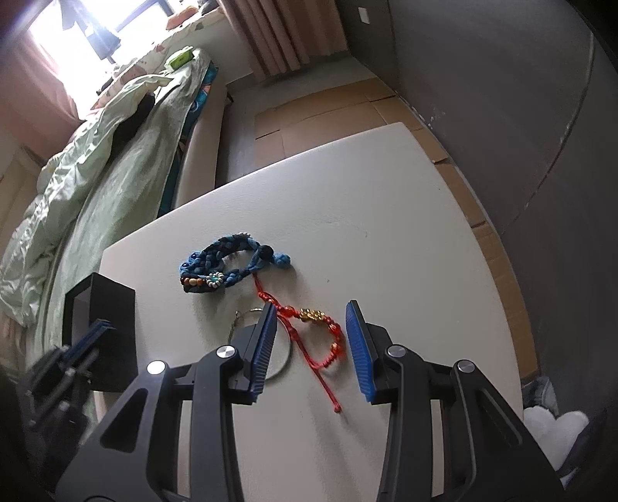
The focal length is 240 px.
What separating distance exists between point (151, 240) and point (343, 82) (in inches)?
48.96

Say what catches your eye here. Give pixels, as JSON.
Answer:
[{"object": "red cord bracelet", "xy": [309, 328]}, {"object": "box", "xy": [104, 332]}, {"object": "blue braided bracelet", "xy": [228, 267]}, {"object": "thin silver bangle", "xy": [284, 355]}]

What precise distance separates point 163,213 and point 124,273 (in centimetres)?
30.7

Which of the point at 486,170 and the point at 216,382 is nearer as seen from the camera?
the point at 216,382

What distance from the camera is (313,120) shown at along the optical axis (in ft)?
3.113

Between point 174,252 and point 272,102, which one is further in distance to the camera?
point 272,102

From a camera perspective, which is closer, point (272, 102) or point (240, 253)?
point (240, 253)

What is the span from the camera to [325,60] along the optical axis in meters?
1.200

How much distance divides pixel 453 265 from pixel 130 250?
0.348 m

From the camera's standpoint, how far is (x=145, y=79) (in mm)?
459

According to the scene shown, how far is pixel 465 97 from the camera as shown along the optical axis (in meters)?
0.437

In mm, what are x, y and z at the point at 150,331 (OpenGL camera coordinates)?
(-158, -83, -187)

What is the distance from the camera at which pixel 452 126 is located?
579 millimetres

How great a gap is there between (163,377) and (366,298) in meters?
0.121

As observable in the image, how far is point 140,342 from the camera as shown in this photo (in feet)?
0.608

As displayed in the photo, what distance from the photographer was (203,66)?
0.881 meters

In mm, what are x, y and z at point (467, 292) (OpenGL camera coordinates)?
(98, -28, -123)

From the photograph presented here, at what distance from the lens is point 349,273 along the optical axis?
155 mm
